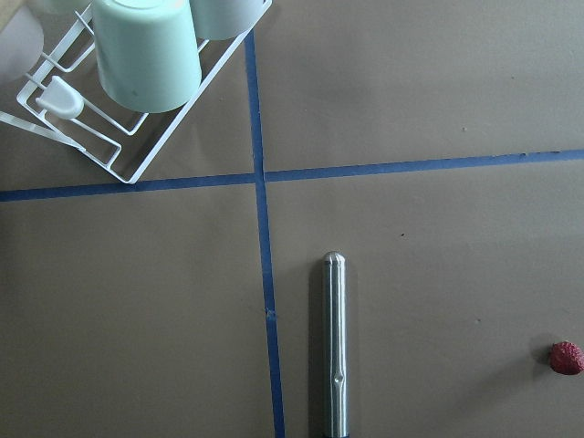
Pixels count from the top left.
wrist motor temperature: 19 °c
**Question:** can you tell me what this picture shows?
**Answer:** a grey surface marked with blue tape lines, with a white wire rack of cups in the top left, a shiny metal rod near the middle and a small red berry-like object on the right.

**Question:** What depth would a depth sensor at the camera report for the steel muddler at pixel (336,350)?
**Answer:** 16 inches

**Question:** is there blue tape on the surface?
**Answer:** yes, there is

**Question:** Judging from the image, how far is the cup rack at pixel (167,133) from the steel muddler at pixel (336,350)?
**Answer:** 10 inches

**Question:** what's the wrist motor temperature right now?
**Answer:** 19 °c

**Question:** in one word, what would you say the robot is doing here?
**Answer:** tidying

